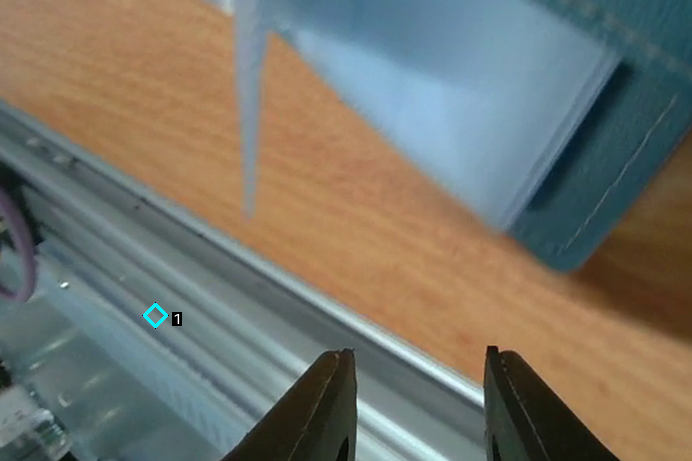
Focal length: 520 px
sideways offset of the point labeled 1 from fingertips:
133 millimetres left
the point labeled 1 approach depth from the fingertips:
136 millimetres
